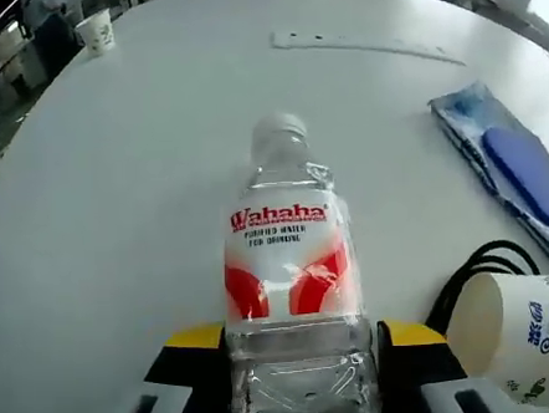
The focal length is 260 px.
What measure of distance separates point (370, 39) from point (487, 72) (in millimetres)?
206

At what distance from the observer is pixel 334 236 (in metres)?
0.096

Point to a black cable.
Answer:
(483, 265)

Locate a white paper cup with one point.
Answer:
[533, 336]

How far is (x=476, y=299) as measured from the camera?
8.0 cm

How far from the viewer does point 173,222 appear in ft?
0.527

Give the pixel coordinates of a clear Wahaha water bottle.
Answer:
(291, 280)

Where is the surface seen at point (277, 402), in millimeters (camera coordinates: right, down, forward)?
(0, 63, 68)

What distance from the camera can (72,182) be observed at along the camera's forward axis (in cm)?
18.9

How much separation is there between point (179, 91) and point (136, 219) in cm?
14.8

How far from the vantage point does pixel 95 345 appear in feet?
0.389

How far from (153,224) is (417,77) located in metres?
0.303

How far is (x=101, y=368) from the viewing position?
11.1cm

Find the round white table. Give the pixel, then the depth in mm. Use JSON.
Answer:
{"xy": [123, 218], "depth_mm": 165}

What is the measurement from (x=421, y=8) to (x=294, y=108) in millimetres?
616

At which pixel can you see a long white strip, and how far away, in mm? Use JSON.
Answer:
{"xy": [365, 44], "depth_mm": 287}

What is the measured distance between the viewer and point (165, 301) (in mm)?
134

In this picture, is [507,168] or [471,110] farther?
[471,110]

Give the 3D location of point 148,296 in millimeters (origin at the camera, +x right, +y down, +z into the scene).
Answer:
(-75, 52, 136)

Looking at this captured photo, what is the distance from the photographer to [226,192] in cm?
17.0

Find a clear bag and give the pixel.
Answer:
(521, 171)

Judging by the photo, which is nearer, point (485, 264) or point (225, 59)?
point (485, 264)
